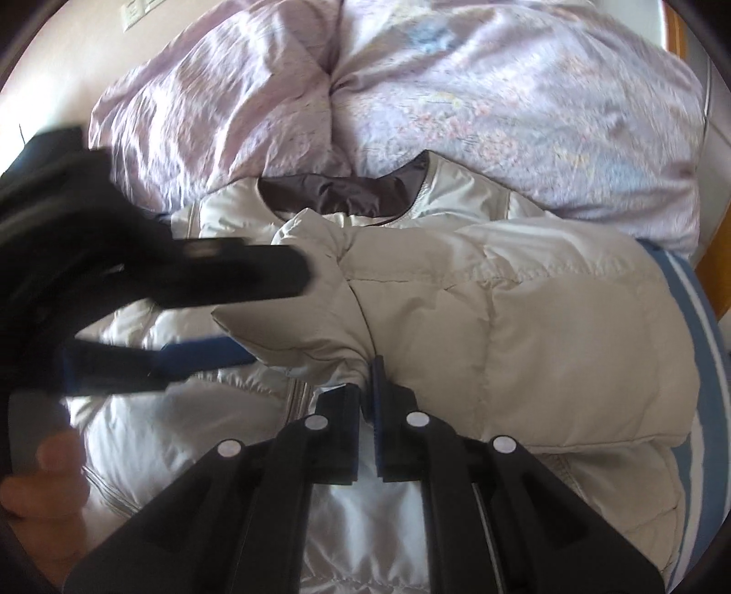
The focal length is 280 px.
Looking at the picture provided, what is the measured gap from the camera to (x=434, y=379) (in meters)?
0.114

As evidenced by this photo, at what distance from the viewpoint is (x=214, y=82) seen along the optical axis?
23.4 centimetres

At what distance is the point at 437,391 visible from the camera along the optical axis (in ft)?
0.368

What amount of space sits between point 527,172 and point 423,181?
11.1 centimetres

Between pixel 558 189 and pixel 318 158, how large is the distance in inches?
10.25

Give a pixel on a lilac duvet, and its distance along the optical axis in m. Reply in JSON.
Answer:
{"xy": [411, 100], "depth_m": 0.233}

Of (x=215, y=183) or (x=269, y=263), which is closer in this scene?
(x=269, y=263)

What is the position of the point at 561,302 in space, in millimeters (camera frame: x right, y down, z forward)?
(110, 2, 129)

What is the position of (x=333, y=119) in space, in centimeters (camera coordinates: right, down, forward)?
(-3.5, -21.0, 28.0)

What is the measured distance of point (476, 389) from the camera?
0.111 metres

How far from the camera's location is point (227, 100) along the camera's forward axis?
24.4cm

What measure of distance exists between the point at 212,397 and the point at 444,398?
12.8 cm

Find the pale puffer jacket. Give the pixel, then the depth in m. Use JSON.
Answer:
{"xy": [525, 329], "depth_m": 0.124}

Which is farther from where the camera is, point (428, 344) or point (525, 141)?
point (525, 141)

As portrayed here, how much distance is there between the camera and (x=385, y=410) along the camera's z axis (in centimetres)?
8.3

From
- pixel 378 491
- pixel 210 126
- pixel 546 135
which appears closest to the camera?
pixel 378 491

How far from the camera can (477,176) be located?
0.782 feet

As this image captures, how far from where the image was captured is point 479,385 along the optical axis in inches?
4.40

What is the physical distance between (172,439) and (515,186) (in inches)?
13.68
